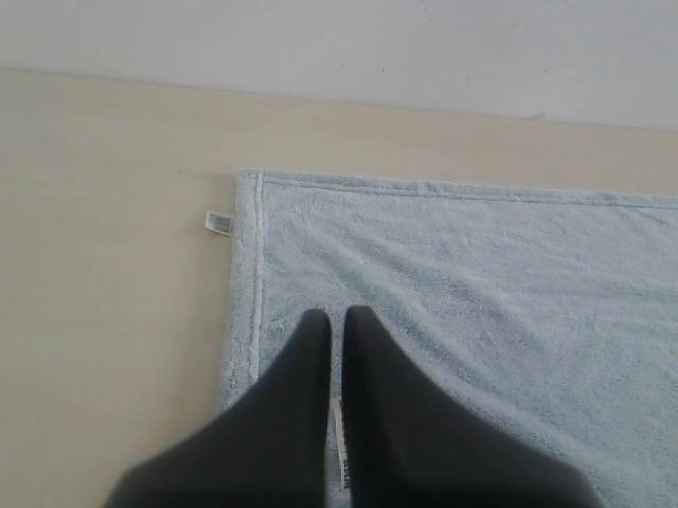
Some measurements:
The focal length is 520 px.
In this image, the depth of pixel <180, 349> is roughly thirty-two centimetres.
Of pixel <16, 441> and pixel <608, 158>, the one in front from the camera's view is pixel <16, 441>.
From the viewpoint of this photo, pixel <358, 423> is nine centimetres away.
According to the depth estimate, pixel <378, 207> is forty-six centimetres from the camera.
